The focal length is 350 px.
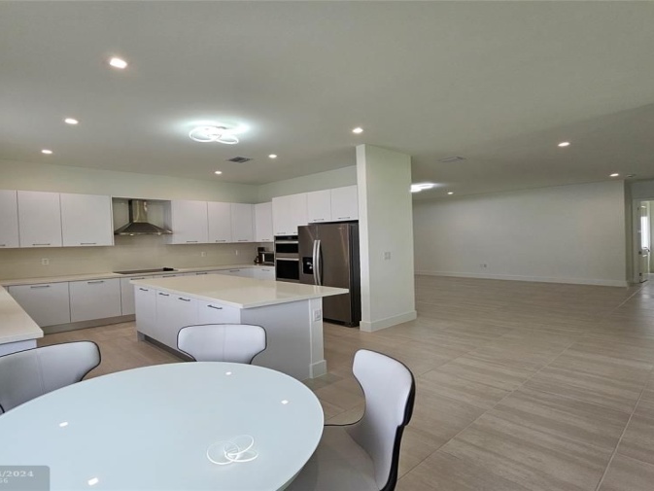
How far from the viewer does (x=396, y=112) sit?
3.54m

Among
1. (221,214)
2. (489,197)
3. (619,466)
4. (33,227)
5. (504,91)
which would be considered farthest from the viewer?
(489,197)

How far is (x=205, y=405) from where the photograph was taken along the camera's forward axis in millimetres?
1253

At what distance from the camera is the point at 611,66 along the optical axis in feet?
9.25

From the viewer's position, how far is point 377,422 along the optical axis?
1444 mm

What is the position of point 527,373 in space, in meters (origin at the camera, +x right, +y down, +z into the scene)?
(1.84, 1.20, 3.48)

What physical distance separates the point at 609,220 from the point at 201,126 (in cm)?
952

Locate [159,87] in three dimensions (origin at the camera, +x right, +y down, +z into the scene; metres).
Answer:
(-1.32, -1.24, 2.62)

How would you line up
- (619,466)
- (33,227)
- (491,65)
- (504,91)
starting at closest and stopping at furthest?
1. (619,466)
2. (491,65)
3. (504,91)
4. (33,227)

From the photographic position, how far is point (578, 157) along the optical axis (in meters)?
6.06

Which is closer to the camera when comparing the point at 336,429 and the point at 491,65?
the point at 336,429

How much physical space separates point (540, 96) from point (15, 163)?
6.57 metres

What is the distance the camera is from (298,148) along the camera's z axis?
469 cm

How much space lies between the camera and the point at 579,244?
9.33m

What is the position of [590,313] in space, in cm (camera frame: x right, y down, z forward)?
(417, 109, 608)

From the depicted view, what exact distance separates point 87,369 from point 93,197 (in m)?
4.42

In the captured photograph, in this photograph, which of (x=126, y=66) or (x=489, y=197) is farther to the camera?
(x=489, y=197)

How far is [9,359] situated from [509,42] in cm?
334

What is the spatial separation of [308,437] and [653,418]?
2.89 m

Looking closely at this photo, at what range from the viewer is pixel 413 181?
794 cm

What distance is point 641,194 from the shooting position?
939 cm

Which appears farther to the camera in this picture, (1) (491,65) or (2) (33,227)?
(2) (33,227)

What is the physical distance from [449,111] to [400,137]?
94cm
